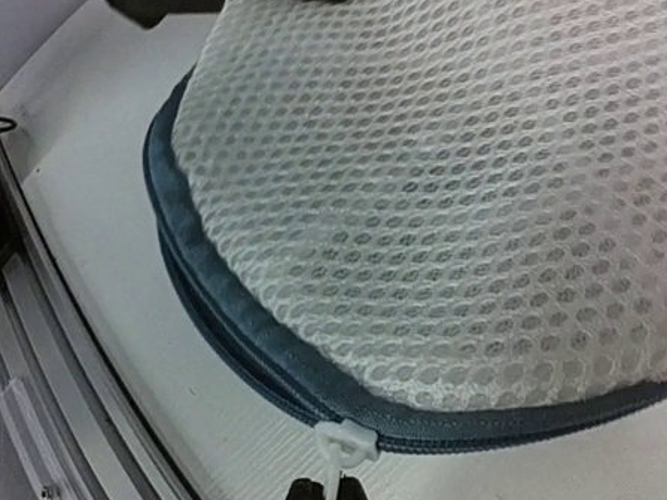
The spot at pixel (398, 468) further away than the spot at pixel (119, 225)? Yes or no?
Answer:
no
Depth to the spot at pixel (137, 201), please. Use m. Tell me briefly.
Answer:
Roughly 0.329 m from the viewpoint.
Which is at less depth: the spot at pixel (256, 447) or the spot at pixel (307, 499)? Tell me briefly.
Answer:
The spot at pixel (307, 499) is in front.
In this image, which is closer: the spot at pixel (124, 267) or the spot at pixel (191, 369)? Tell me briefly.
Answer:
I'd say the spot at pixel (191, 369).
